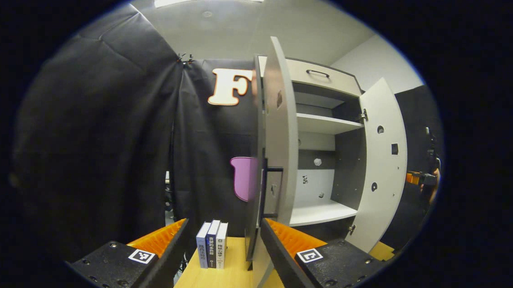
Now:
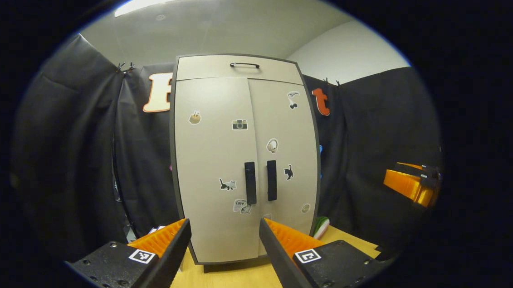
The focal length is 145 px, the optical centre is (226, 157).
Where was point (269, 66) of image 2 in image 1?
[336, 77]
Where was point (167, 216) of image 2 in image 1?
[216, 210]
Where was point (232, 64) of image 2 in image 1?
[307, 71]
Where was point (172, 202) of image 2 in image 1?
[225, 197]
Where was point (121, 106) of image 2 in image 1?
[183, 95]
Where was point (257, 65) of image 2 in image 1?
[327, 75]
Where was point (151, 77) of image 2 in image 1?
[214, 71]
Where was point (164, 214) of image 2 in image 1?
[214, 209]
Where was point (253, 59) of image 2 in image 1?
[322, 69]
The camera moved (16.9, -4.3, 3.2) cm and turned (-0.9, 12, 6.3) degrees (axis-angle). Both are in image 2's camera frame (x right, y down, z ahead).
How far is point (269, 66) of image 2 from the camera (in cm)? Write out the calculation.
In image 1: (336, 77)
Lens distortion: too large to triangulate
Depth by eye ≈ 45.1 cm
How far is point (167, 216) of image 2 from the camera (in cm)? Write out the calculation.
In image 1: (216, 210)
Lens distortion: too large to triangulate
Depth by eye ≈ 75.3 cm
